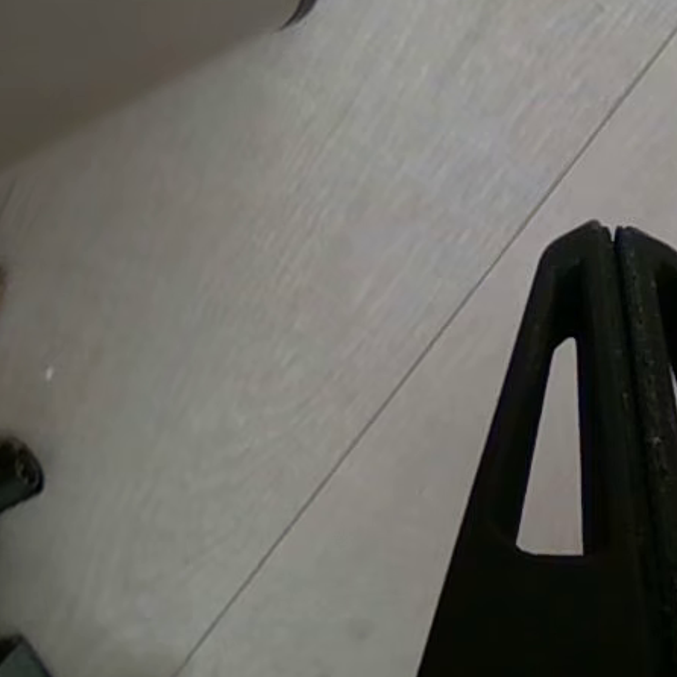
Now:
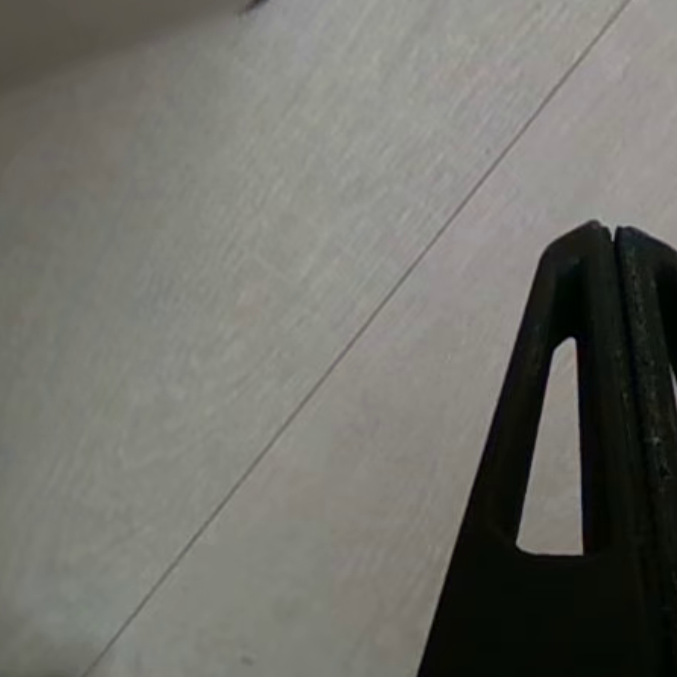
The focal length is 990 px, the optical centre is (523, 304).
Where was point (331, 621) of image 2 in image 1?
[404, 643]
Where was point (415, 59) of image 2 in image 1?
[467, 72]
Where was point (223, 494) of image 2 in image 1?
[290, 517]
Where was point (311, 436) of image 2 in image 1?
[376, 461]
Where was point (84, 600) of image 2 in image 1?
[160, 616]
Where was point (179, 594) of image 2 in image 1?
[252, 612]
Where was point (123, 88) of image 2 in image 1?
[166, 111]
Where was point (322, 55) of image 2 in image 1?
[368, 70]
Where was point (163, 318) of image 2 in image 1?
[220, 343]
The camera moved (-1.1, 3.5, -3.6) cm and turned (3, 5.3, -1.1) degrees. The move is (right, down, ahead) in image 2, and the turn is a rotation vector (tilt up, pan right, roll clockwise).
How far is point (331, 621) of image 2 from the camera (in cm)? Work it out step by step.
Same point in image 1: (404, 643)
Lens distortion: small
Corrected for the turn = (404, 643) rotated by (-3, -5.3, 1.1) degrees = (299, 705)
Shift in y = 705 - 621 = 84 px
Pixels from centre = 705 - 304 = 401 px
Depth = (focal length · move down - pixels from centre · move ahead) / shift = (990 · 3.5 - 401 · (-3.6)) / 84 = (3465 - (-1443.6)) / 84 = 4908.6 / 84 = 58.4 cm
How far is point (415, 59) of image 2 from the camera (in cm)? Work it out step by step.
Same point in image 1: (467, 72)
Lens distortion: small
Corrected for the turn = (467, 72) rotated by (-3, -5.3, 1.1) degrees = (379, 122)
Shift in y = 122 - 59 = 63 px
Pixels from centre = 122 - 304 = -182 px
Depth = (focal length · move down - pixels from centre · move ahead) / shift = (990 · 3.5 - (-182) · (-3.6)) / 63 = (3465 - 655.2) / 63 = 2809.8 / 63 = 44.6 cm
